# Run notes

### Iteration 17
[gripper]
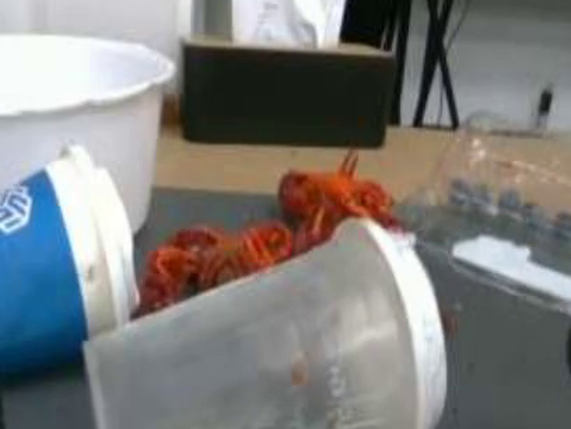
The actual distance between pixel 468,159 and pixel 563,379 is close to 28 centimeters.
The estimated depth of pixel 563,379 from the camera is 41 centimeters.

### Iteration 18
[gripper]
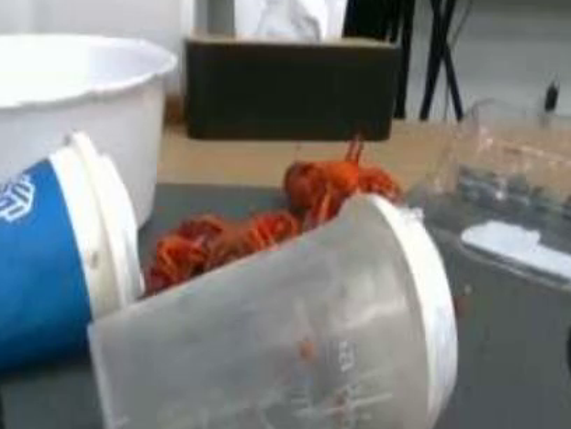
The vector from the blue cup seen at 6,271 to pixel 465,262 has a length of 32 centimeters.
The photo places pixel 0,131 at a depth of 40 centimeters.
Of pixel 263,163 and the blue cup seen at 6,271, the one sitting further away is pixel 263,163.
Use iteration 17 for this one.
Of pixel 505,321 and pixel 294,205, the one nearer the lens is pixel 505,321.

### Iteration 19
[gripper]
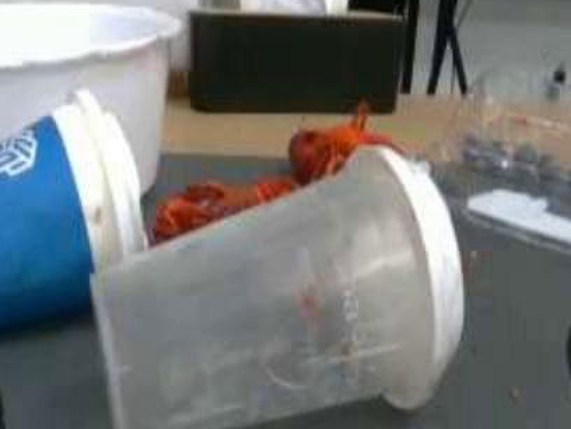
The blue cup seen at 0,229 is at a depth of 32 centimeters.
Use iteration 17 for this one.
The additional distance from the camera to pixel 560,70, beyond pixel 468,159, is 218 centimeters.
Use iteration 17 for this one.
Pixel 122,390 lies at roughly 26 centimeters from the camera.

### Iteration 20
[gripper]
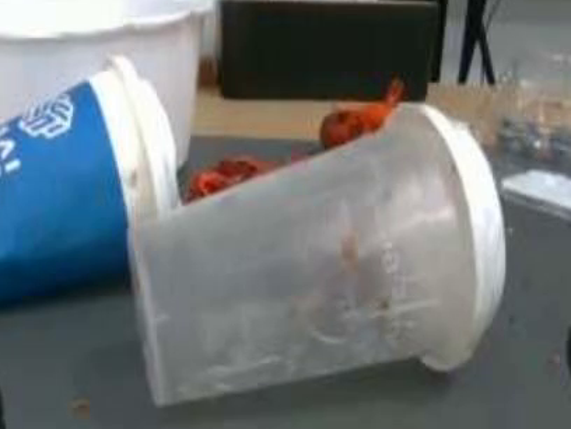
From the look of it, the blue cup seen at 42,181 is 33 centimeters from the camera.
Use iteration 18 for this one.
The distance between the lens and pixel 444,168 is 63 centimeters.
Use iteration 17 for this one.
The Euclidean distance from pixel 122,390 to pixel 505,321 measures 29 centimeters.
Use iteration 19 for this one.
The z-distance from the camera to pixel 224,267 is 27 centimeters.
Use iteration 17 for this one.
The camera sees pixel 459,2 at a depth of 274 centimeters.
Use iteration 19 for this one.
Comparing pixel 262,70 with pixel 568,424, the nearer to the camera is pixel 568,424.
